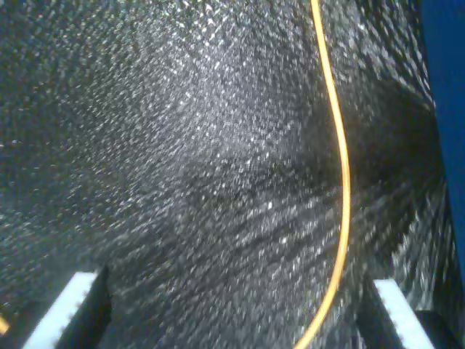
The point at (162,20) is 0 inches above the table.
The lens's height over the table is 14 inches.
